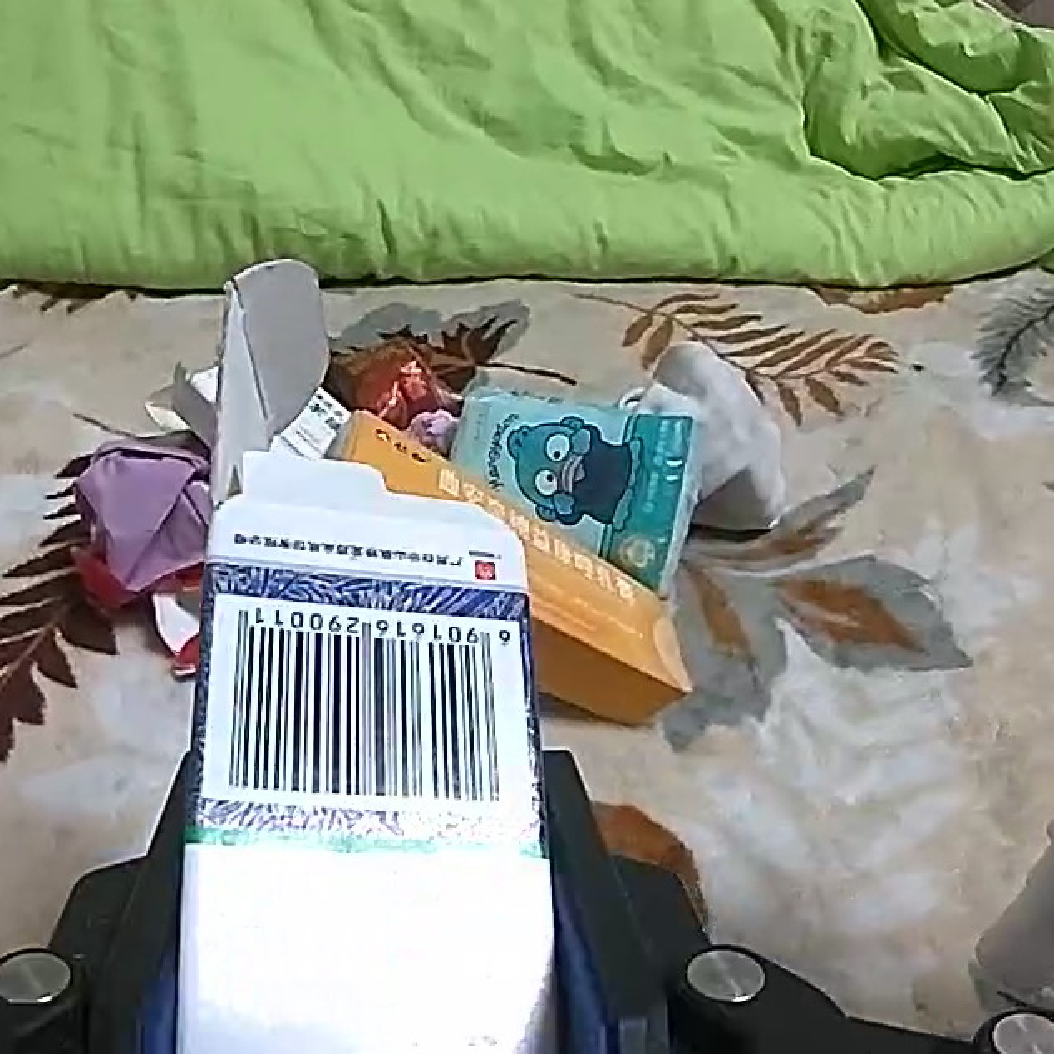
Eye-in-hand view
Q: Which way should I push the purple wrapper to get it farther from the barcode: right or left, from the camera's view?
A: left
Q: To guard the purple wrapper against a sideways collision with the barcode, on which side of the purple wrapper should a bumper go, left or right?
A: right
Q: If a cord tied at the lens exactly reached the barcode, would it be too short for the purple wrapper?
A: yes
Q: If this photo were turned upside down, which would then appear lower in it: the barcode or the purple wrapper?
A: the purple wrapper
